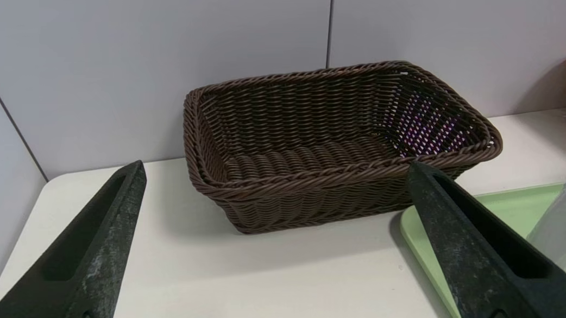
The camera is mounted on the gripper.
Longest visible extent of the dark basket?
Estimated 29 cm.

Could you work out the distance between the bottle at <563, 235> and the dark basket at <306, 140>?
Estimated: 28 cm.

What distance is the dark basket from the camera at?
Around 48 cm.

